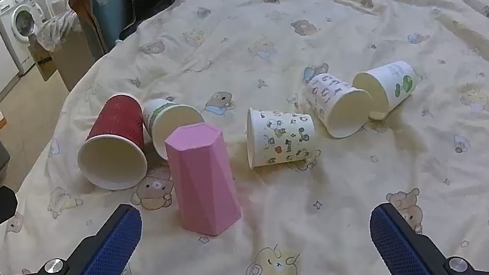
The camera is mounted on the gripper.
Of the two, the pink cup at (x=202, y=178) and the red cup at (x=111, y=157), which one is farther back?

red cup

Tell me the width of the pink cup at (x=202, y=178) in the real world. I need it in cm. Number only.

5.3

How wide is the patterned cup at (x=278, y=137), for grasping purposes in cm? Number only.

7.5

So how far away from us is the patterned cup at (x=278, y=137) in this picture in cm? Number only.

29.4

Could you work out the distance between the red cup at (x=111, y=157) and the patterned cup at (x=278, y=137) in cm? Number only.

19.4

